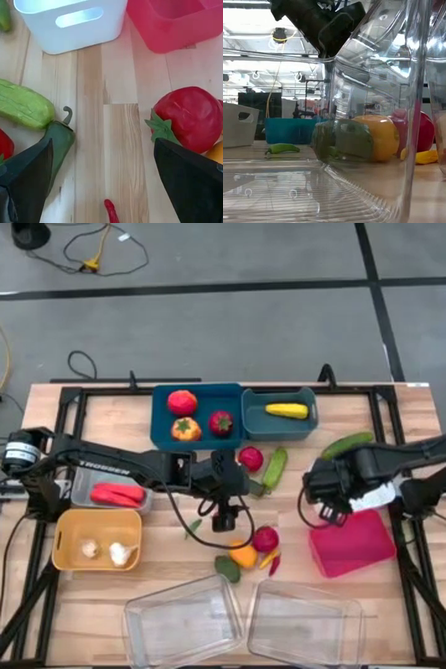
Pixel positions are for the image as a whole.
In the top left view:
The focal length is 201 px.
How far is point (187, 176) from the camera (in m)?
0.08
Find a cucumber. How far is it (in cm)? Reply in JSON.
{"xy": [9, 102], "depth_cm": 22.5}
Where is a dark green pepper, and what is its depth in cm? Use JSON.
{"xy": [57, 142], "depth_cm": 21.0}
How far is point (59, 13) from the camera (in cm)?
22.5
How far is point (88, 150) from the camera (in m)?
0.23
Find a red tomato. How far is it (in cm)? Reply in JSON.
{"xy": [192, 118], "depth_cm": 17.6}
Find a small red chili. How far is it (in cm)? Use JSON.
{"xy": [111, 211], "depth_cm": 20.4}
